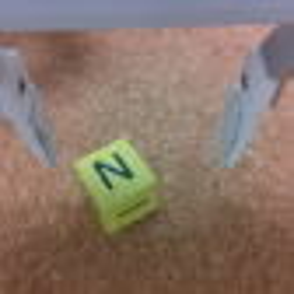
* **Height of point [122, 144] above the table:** 3.4 cm
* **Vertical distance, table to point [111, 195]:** 3.4 cm
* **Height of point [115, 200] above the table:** 3.4 cm
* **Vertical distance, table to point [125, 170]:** 3.4 cm
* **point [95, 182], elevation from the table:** 3.4 cm
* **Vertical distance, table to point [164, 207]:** 0.0 cm
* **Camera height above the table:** 20.7 cm
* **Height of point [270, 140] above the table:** 0.0 cm
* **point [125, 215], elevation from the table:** 1.5 cm
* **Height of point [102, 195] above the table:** 3.4 cm
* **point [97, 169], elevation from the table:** 3.4 cm
